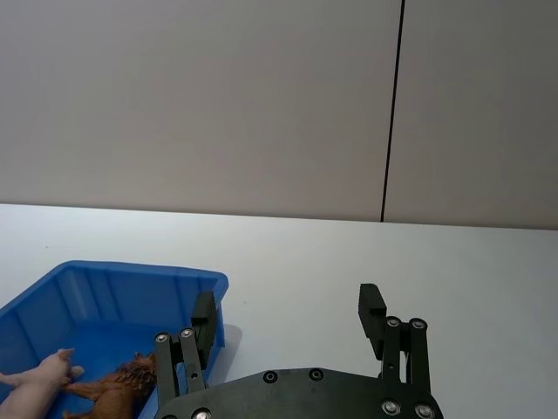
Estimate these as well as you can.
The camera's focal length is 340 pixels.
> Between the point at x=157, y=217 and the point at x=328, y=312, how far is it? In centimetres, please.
About 35.6 cm, straight-line.
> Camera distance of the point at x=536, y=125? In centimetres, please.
About 46.1 cm from the camera.
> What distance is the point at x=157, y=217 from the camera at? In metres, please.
The depth is 0.594 m.
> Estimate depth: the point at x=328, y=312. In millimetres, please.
The camera is 375 mm from the point at x=328, y=312.
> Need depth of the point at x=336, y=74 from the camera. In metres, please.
Somewhere near 0.482 m.
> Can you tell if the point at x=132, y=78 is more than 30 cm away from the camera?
yes
